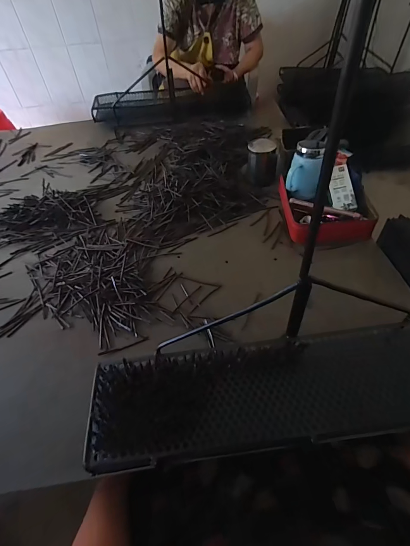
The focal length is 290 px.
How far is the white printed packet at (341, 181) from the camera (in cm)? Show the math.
Endpoints: (338, 150), (345, 211)
Actual span ≈ 16.1 cm
Span in pixels = √((345 − 338)² + (211 − 150)²) = 61 px
Distance from the camera = focal length × actual span ÷ span in pixels = 290 × 16.1 ÷ 61 = 76.5 cm
